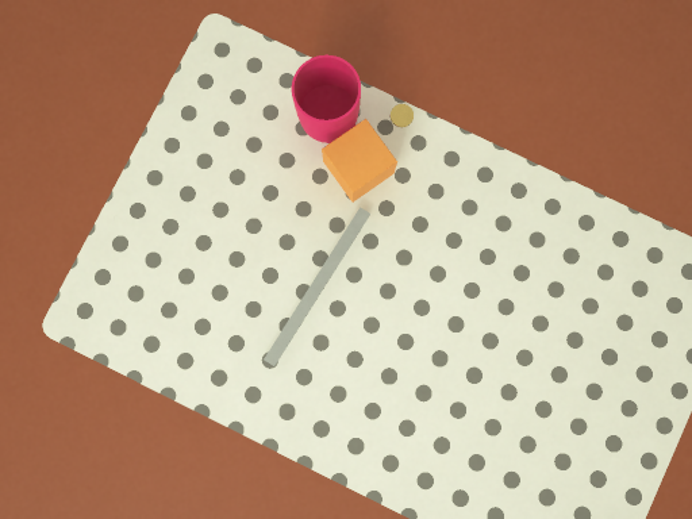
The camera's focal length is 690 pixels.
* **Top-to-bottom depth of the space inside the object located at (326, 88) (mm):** 53
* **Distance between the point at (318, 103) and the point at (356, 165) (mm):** 73
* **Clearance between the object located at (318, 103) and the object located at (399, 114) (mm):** 27
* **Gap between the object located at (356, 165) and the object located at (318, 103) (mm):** 4
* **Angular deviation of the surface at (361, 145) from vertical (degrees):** 90
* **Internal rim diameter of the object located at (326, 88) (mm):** 47
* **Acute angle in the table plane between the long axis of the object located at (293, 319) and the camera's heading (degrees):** 33
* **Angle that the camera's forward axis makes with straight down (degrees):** 6
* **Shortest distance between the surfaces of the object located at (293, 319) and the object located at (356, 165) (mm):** 7
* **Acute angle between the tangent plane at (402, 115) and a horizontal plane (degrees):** 0
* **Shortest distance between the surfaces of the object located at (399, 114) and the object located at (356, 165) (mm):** 24
